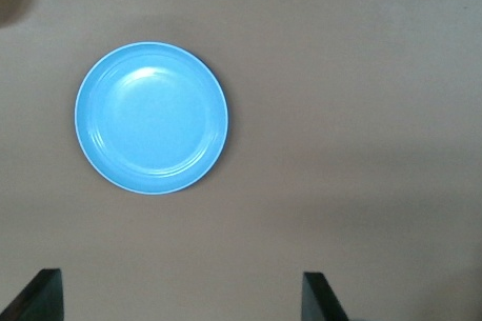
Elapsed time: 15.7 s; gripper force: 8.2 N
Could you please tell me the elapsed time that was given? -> 15.7 s
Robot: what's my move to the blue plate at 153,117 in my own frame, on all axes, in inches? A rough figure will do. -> left by 3, up by 1, forward by 15
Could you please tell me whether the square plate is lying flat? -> The plate is actually round, and it appears to be lying flat.
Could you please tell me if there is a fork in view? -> No, there is no fork in view.
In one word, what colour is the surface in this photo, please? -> Grey
